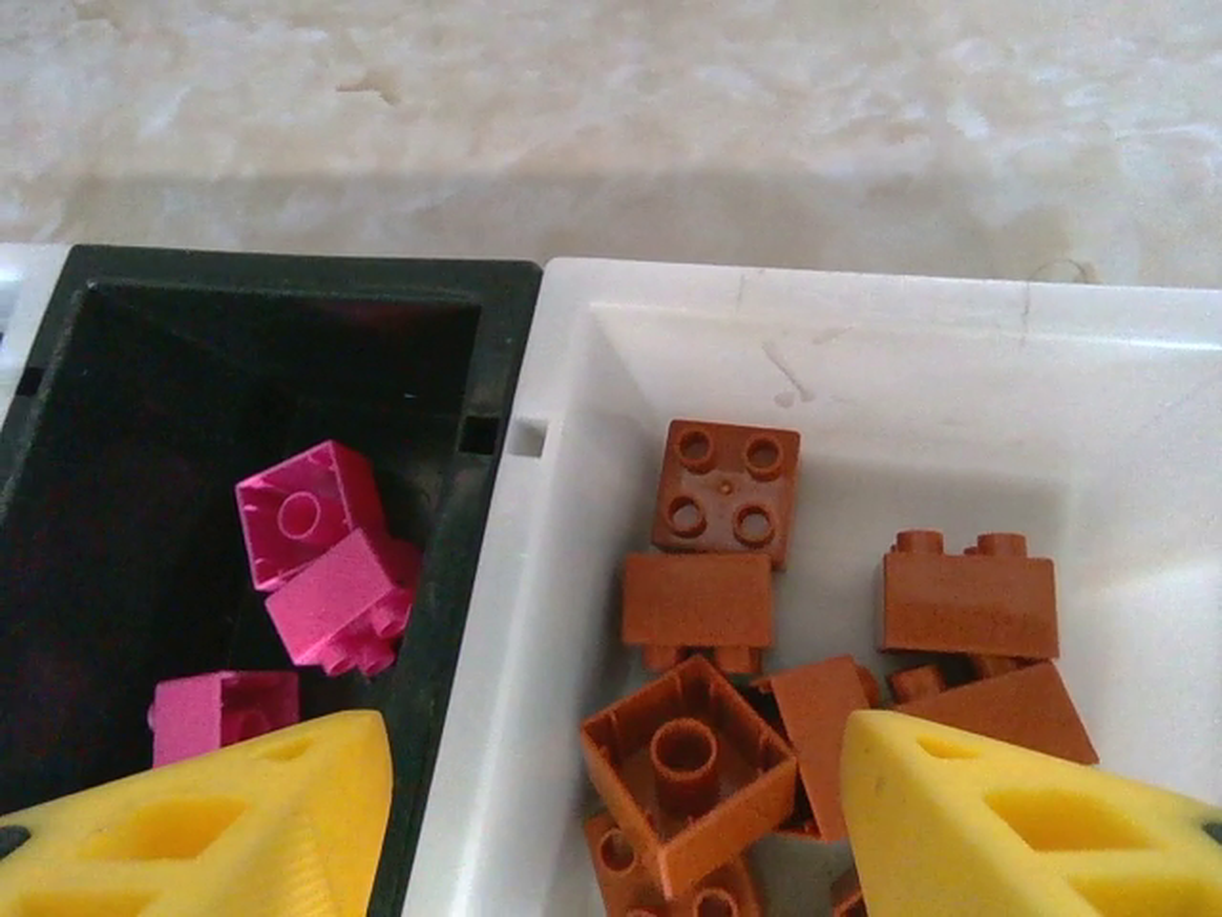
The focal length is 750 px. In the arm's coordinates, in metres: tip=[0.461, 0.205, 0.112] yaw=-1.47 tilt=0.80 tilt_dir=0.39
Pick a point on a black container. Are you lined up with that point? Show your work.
Black container: pixel (184, 371)
Where the gripper would land if lowered straight down: (697, 732)
Gap right in the picture: about -0.129 m
Gap up in the picture: about 0.089 m
Picture right, in the arm's axes = (cos(yaw), sin(yaw)) = (cos(-1.47), sin(-1.47)) = (0.101, -0.995)
Picture up, in the arm's axes = (-sin(yaw), cos(yaw)) = (0.995, 0.101)
Move = gap right * picture right + gap up * picture up = -0.129 * (0.101, -0.995) + 0.089 * (0.995, 0.101) = (0.076, 0.137) m
New position = tip + move = (0.461, 0.205) + (0.076, 0.137) = (0.537, 0.342) m
Length of the move = sqrt(0.076^2 + 0.137^2) = 0.157 m
Lined up (within 0.02 m)? 0.157 >= 0.02, so no
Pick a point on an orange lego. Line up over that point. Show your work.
Orange lego: pixel (728, 482)
Where the gripper would land if lowered straight down: (697, 732)
Gap right in the picture: about 0.008 m
Gap up in the picture: about 0.055 m
Picture right, in the arm's axes = (cos(yaw), sin(yaw)) = (cos(-1.47), sin(-1.47)) = (0.101, -0.995)
Picture up, in the arm's axes = (-sin(yaw), cos(yaw)) = (0.995, 0.101)
Move = gap right * picture right + gap up * picture up = 0.008 * (0.101, -0.995) + 0.055 * (0.995, 0.101) = (0.056, -0.002) m
New position = tip + move = (0.461, 0.205) + (0.056, -0.002) = (0.517, 0.203) m
Length of the move = sqrt(0.056^2 + (-0.002)^2) = 0.056 m
Lined up before the move (within 0.02 m)? 0.056 >= 0.02, so no
